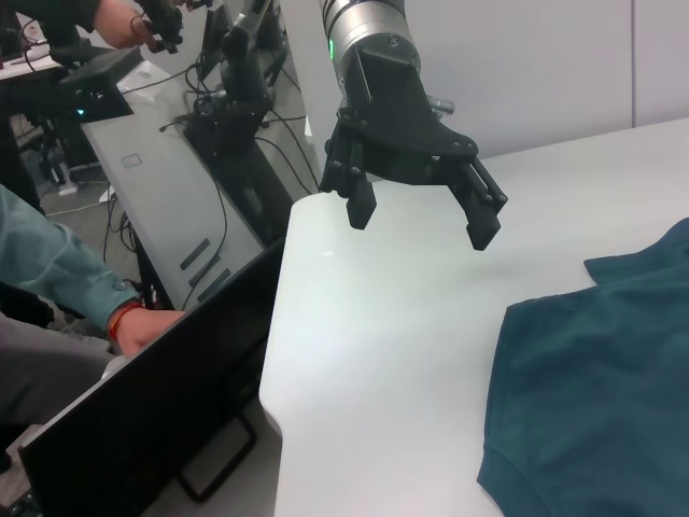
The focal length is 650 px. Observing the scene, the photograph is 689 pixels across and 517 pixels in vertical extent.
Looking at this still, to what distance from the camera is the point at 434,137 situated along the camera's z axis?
0.48 meters

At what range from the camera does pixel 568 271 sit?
0.57 meters

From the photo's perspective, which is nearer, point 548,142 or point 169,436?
point 169,436

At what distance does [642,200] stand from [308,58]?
0.41 meters

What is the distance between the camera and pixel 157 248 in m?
1.88

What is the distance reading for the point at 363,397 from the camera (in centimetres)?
48.5

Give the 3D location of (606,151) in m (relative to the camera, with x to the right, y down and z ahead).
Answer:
(0.296, -0.127, 0.762)

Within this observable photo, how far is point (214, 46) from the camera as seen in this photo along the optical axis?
5.379 ft

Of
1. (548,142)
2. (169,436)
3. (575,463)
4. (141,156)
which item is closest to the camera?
(575,463)

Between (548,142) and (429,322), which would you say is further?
(548,142)

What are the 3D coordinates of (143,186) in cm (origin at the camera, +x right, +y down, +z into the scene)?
(-57.3, -20.5, 181.3)

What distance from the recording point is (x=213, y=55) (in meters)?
1.64

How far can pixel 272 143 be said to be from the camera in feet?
6.40

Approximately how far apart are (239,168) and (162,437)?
127.8cm

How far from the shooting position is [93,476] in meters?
0.61

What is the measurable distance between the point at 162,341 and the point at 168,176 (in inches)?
49.59

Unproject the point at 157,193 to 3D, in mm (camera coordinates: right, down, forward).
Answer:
(-537, -189, 1822)

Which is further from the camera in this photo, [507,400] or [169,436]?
[169,436]

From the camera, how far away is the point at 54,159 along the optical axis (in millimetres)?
4001

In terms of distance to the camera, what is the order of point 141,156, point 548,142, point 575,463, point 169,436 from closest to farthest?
point 575,463 < point 169,436 < point 548,142 < point 141,156

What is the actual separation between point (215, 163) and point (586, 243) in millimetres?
1391

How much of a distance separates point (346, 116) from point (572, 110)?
438 millimetres

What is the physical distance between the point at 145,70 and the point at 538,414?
173.5 centimetres
